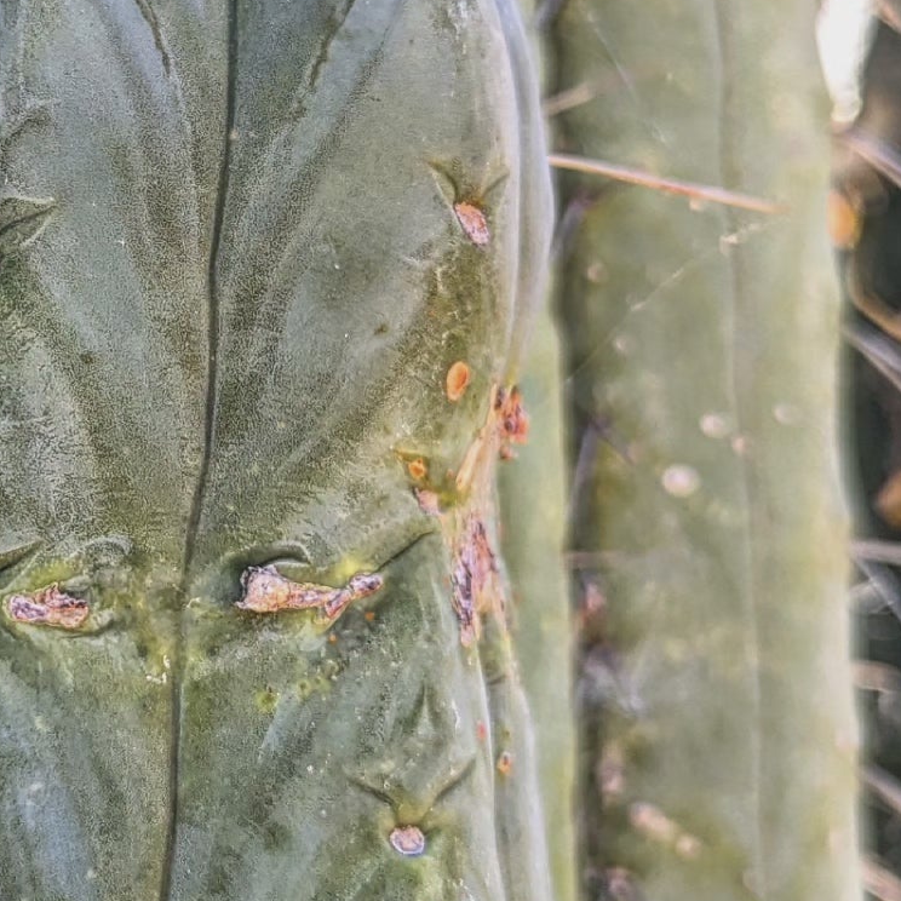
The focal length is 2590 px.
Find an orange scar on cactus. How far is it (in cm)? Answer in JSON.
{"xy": [302, 592], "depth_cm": 30.2}
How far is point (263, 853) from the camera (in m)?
0.298
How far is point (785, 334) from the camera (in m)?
0.440
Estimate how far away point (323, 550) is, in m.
0.304
